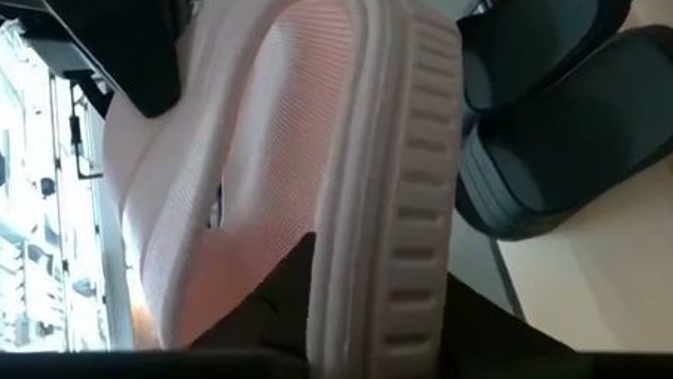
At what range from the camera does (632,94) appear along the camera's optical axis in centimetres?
31.0

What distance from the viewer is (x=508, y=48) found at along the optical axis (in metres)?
0.402

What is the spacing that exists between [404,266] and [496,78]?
38.1 cm

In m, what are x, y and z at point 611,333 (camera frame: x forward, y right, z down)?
(0.405, 0.224, 0.118)

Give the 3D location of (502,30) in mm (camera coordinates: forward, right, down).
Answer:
(405, 139, -134)

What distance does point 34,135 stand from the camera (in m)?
4.183

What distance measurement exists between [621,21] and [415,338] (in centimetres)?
33.4

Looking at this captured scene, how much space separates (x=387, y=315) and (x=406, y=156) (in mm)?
23

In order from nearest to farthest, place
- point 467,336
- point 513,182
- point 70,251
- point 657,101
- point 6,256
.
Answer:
point 467,336 → point 657,101 → point 513,182 → point 6,256 → point 70,251

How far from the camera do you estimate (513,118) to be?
15.78 inches

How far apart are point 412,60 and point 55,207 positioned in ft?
16.061

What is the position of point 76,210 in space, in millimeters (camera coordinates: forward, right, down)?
(4374, -2436, 196)

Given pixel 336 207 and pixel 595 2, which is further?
pixel 595 2

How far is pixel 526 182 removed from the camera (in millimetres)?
378

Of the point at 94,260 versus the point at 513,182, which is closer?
the point at 513,182

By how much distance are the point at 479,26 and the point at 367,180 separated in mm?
402

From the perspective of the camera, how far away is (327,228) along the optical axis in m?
0.066

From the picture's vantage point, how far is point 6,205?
3.847m

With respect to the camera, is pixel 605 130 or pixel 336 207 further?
pixel 605 130

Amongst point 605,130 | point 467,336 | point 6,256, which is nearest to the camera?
point 467,336

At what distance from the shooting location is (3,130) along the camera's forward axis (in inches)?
154.34

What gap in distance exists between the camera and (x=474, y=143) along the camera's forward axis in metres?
0.409

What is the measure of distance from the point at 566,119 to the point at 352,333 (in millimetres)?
349
